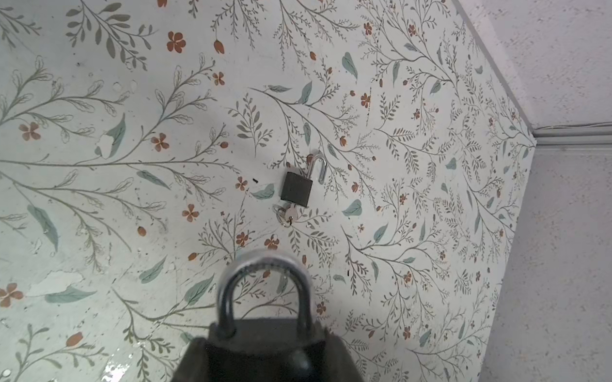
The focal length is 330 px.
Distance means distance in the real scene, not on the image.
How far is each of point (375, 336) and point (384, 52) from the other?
34.8 cm

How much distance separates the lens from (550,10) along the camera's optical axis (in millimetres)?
535

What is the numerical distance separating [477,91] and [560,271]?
36.9 cm

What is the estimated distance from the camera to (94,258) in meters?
0.231

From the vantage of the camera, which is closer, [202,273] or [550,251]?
[202,273]

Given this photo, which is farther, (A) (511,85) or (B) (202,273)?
(A) (511,85)

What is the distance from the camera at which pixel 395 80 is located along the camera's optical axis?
439 mm

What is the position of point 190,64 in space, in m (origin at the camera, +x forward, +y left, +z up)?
(0.264, 0.100, 0.102)

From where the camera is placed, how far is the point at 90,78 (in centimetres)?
21.8

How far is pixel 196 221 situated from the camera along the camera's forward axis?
28.0 centimetres

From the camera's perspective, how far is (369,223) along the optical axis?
42.9 centimetres

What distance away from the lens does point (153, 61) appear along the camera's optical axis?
245 mm

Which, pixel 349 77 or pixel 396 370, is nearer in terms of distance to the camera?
pixel 349 77

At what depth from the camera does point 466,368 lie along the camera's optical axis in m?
0.620

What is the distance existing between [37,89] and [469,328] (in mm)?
689

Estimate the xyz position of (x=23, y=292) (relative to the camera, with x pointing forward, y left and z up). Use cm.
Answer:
(20.5, 19.3, -6.5)

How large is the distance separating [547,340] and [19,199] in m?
0.812

